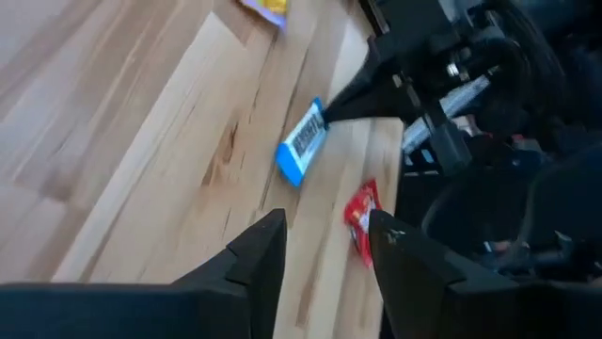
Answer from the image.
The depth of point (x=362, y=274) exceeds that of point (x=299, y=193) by 7.1 cm.
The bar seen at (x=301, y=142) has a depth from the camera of 25.1 cm.
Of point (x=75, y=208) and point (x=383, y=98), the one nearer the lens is point (x=75, y=208).
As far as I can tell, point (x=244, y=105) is 21.4 cm from the camera.
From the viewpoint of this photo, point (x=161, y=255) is 15.9 cm away.
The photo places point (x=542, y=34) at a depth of 20.5 cm.
